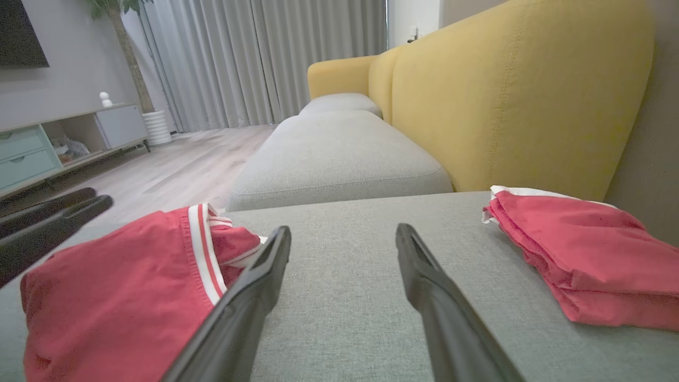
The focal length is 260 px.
(1) Which is the more distant of point <68, 127> and point <276, 83>? Answer in JSON.
Solution: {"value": "point <276, 83>"}
(2) Which is the more distant of point <202, 176> and point <378, 45>? Answer in JSON.
Solution: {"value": "point <378, 45>"}
(3) Which is the more distant of point <183, 135> and point <165, 182>? Answer in JSON.
Solution: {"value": "point <183, 135>"}
(4) the depth at point <125, 274> in meters? Answer in JSON.
Solution: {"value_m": 0.18}
(5) How far is point <68, 127> from point <125, 274> in meters? Answer in JSON.
Solution: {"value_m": 2.97}
(6) How much is the distance from point <276, 83> to point <378, 45> in meters? Answer in JSON.
Solution: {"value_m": 1.36}
(7) Based on this photo, what's the distance between point <202, 176> and point <165, 182> in meters? Answer in JSON.
Solution: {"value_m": 0.24}
